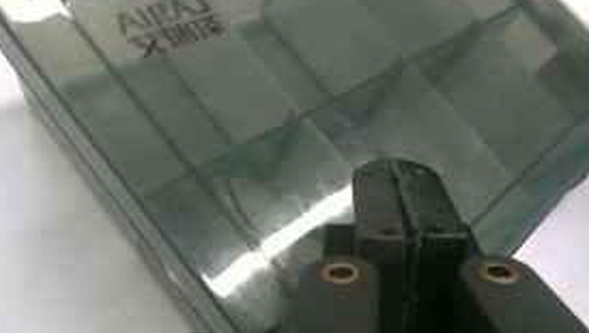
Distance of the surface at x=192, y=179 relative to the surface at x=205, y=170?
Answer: 0.004 metres.
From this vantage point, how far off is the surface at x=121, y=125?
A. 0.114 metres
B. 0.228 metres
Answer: A
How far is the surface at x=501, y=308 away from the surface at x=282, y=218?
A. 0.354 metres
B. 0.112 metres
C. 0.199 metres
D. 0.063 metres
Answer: D
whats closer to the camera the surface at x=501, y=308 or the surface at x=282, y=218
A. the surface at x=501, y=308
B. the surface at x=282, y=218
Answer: A
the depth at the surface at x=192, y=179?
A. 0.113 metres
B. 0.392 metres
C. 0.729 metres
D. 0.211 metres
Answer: A
